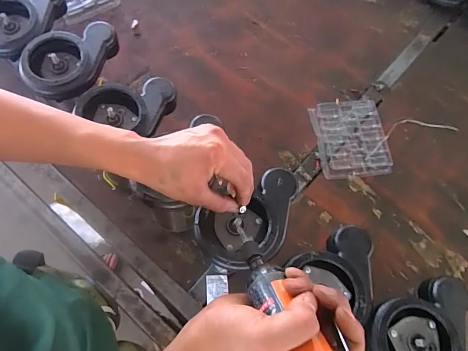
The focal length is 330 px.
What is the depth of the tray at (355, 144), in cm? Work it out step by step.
Edges: (342, 101), (360, 176)
True span ≈ 16.6 cm
Span in pixels = √((360 − 342)² + (176 − 101)²) = 77 px
Depth = focal length × true span ÷ span in pixels = 330 × 16.6 ÷ 77 = 71.1 cm
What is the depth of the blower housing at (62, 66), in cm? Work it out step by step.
Edges: (19, 72), (119, 47)
True span ≈ 17.2 cm
Span in pixels = √((119 − 19)² + (72 − 47)²) = 103 px
Depth = focal length × true span ÷ span in pixels = 330 × 17.2 ÷ 103 = 55.1 cm
